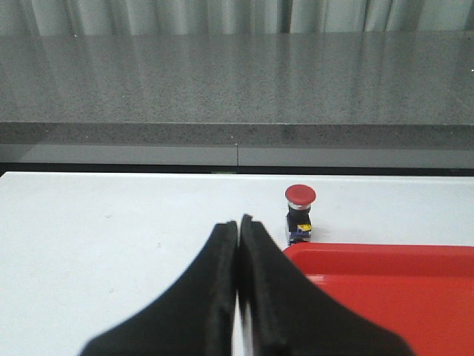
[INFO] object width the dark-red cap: 3.8 cm
